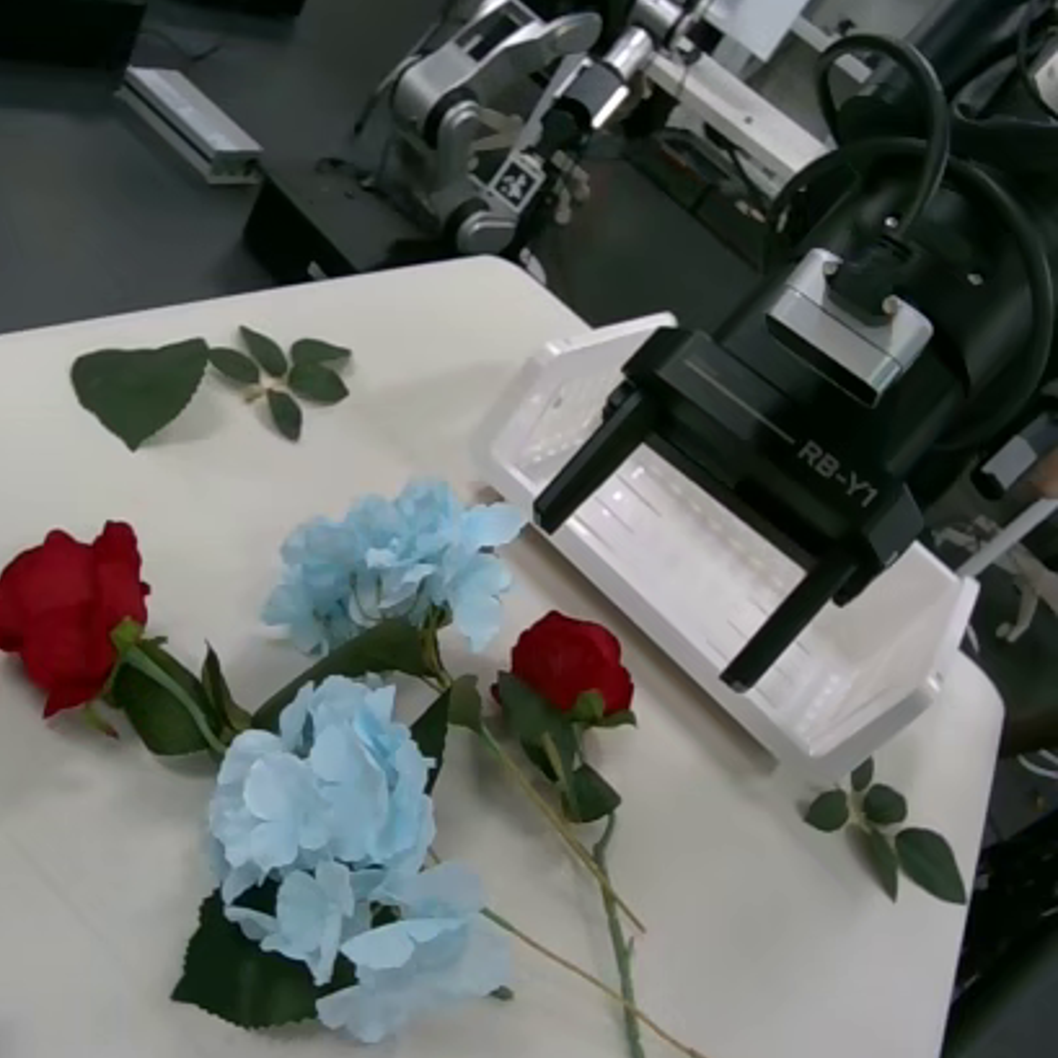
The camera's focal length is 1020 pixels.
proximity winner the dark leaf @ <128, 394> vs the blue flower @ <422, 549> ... The blue flower.
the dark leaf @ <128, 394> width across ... 7 cm.
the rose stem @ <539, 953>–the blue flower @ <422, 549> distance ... 21 cm.
